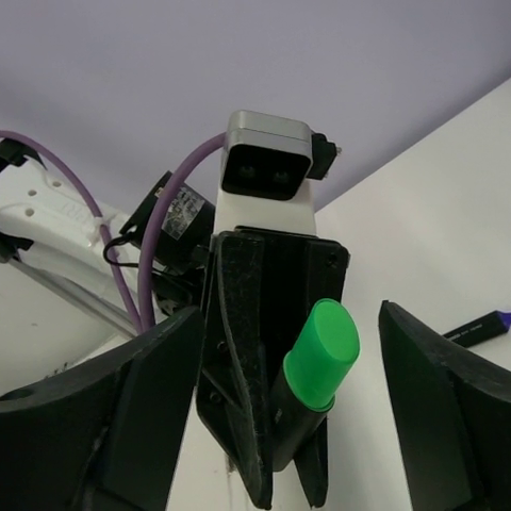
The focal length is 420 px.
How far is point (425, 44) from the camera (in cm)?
65.4
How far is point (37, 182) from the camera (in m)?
0.372
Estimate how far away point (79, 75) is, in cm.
57.8
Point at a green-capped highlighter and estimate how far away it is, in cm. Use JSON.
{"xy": [323, 356], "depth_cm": 13.5}
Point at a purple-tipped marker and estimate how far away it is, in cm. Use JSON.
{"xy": [491, 325], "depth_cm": 43.4}
